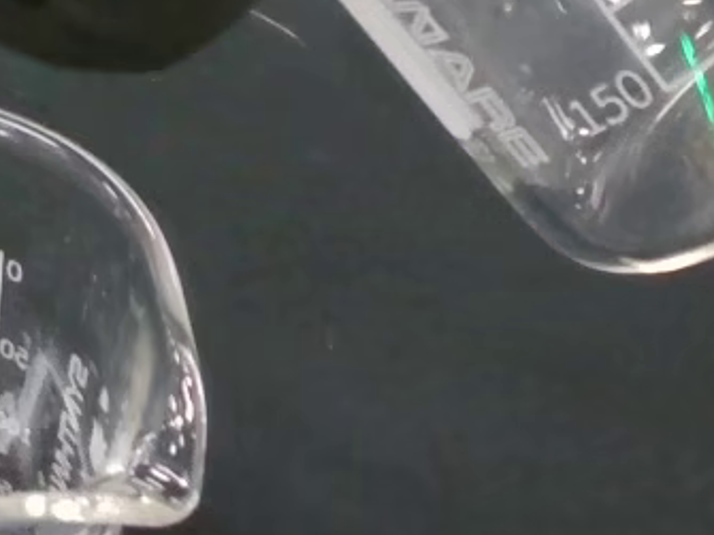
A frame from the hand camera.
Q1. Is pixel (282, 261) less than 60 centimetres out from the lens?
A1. yep

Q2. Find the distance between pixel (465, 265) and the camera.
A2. The distance from the camera to pixel (465, 265) comes out to 33.5 centimetres.

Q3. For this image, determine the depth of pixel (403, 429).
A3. In this image, the depth of pixel (403, 429) is roughly 29.2 centimetres.

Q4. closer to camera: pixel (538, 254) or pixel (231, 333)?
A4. Of pixel (538, 254) and pixel (231, 333), the camera is closer to pixel (231, 333).

